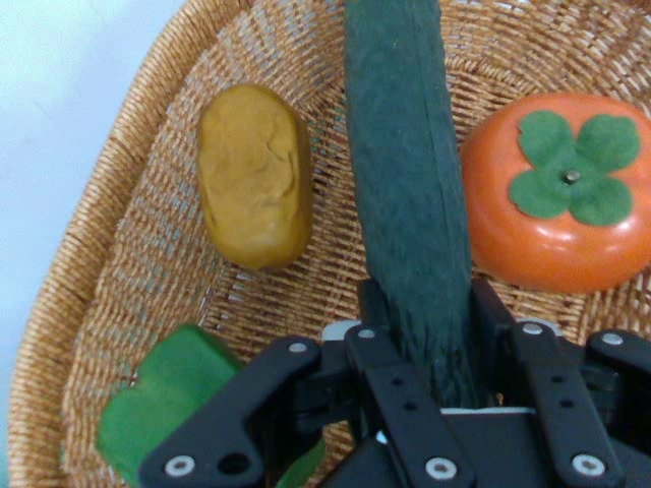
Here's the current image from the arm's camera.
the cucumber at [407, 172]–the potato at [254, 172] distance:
11.6 cm.
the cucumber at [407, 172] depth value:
16.9 cm.
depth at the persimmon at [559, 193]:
23.7 cm.
